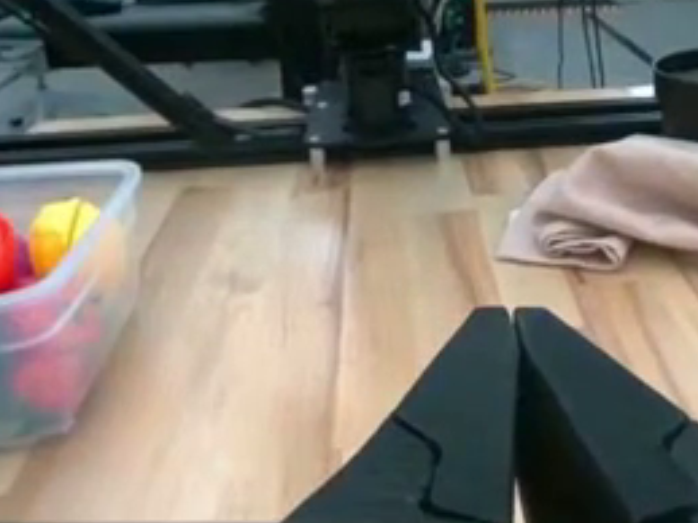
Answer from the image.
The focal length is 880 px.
(1) Determine the distance from the spot at (x=214, y=413) to the spot at (x=200, y=427). In inches, please.
Solution: around 0.5 in
(2) How far into the scene is the spot at (x=214, y=413), counting from the camera? In inches, please.
Solution: around 17.2 in
(3) Which has the lower depth value, the spot at (x=200, y=427) or the spot at (x=456, y=373)?
Solution: the spot at (x=456, y=373)
(4) How much farther away does the spot at (x=179, y=9) sit than the spot at (x=327, y=176)? In inches, please.
Solution: around 18.0 in
(5) Using depth, how far is the spot at (x=375, y=397) from the spot at (x=179, y=9)? In inches, please.
Solution: around 34.8 in
